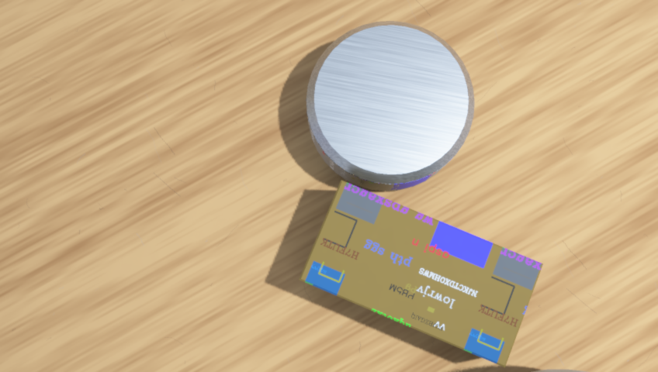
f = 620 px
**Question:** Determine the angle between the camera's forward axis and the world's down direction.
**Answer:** ~8 deg

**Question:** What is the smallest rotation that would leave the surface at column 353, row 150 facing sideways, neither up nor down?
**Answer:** ~90 deg

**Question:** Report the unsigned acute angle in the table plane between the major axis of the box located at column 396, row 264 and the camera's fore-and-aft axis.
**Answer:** ~66 deg

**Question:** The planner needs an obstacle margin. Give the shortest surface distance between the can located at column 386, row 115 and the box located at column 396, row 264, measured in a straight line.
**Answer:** ~0.5 cm

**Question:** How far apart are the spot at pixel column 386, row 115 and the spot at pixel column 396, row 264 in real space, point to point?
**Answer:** ~7.4 cm

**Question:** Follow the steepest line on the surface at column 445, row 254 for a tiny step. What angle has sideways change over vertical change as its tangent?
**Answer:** ~90 deg

